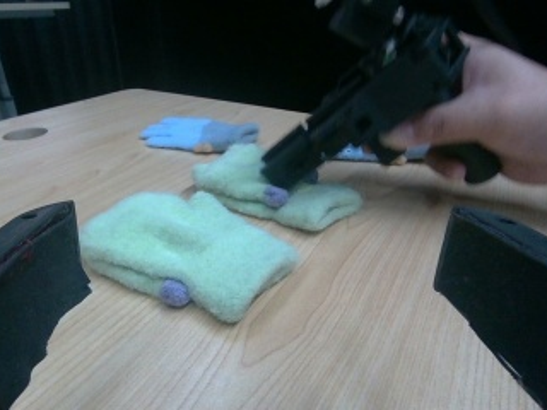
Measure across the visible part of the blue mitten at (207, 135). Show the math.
Physical span ~ 12.6 cm
Edge pixels: (142, 132), (255, 138)
Span in the image = sqrt((255 - 142)**2 + (138 - 132)**2) = 113 px
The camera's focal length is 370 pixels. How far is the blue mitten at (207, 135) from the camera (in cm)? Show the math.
Depth = focal length * physical span / span in the image = 370 * 12.6 / 113 = 41.3 cm
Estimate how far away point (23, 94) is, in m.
1.931
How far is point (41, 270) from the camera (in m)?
0.077
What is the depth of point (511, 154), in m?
0.216
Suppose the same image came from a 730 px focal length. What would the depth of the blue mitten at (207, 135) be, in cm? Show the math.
Depth = focal length * physical span / span in the image = 730 * 12.6 / 113 = 81.4 cm
